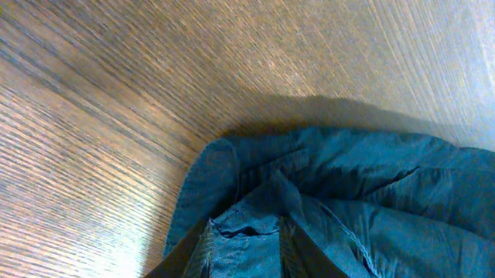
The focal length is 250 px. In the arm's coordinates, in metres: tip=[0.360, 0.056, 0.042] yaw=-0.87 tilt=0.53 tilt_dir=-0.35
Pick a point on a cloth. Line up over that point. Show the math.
Cloth: pixel (385, 193)
Spot straight below the gripper: (205, 183)
Error right in the picture ≈ 0.166 m
Error up in the picture ≈ -0.038 m
Picture right, in the arm's axes = (cos(yaw), sin(yaw)) = (cos(-0.87), sin(-0.87)) = (0.645, -0.764)
Picture up, in the arm's axes = (-sin(yaw), cos(yaw)) = (0.764, 0.645)
Move = error right · picture right + error up · picture up = 0.166 · (0.645, -0.764) + (-0.038) · (0.764, 0.645) = (0.078, -0.151) m
Target = tip + move = (0.360, 0.056) + (0.078, -0.151) = (0.438, -0.095) m
Distance to move = √(0.078² + (-0.151)²) = 0.170 m
Lined up before moving (within 0.02 m)? 0.170 ≥ 0.02, so no
